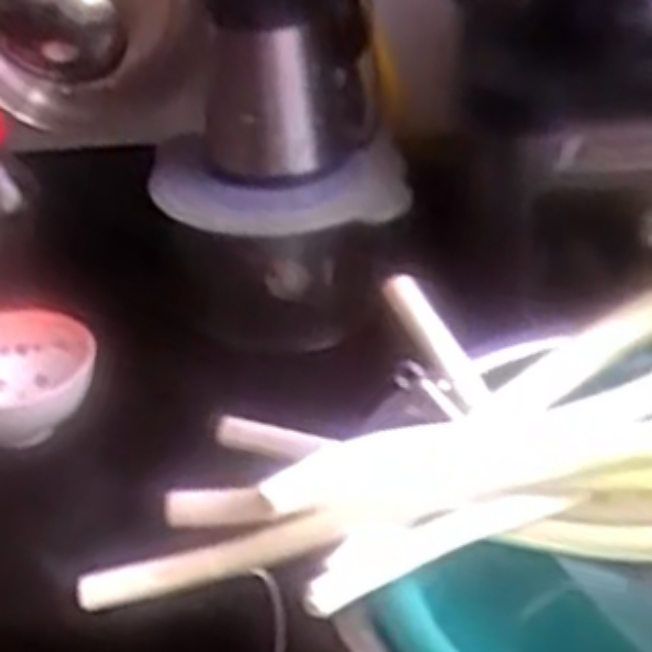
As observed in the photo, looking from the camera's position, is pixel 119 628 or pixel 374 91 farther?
pixel 374 91

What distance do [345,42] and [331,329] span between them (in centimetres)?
21.4

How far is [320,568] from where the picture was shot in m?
0.605

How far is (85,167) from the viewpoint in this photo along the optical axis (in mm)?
1063

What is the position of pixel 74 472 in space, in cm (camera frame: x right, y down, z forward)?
(-16.3, 9.5, 91.7)

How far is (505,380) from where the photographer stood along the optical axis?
73.0cm

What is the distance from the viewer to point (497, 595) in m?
0.689

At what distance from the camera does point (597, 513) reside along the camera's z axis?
631mm

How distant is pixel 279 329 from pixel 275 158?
14.2cm

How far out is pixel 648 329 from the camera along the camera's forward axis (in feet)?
2.508

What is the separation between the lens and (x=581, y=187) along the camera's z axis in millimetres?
907

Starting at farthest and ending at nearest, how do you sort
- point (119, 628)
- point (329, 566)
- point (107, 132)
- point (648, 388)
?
point (107, 132)
point (119, 628)
point (648, 388)
point (329, 566)

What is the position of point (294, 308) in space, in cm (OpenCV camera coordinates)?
(-2.3, -1.3, 103.0)

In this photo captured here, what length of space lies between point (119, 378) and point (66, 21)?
24.6cm

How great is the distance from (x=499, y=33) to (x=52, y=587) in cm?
51.3

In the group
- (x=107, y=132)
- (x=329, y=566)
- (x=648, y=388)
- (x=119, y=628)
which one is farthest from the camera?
(x=107, y=132)

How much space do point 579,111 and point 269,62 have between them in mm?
219

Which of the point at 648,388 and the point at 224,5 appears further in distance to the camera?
the point at 224,5

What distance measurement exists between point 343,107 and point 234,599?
1.309 ft

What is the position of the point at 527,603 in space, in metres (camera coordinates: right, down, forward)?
(0.101, 0.139, 0.685)

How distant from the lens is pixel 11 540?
92.4cm

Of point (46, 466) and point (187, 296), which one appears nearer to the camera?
point (46, 466)

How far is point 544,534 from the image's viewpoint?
63.8 centimetres
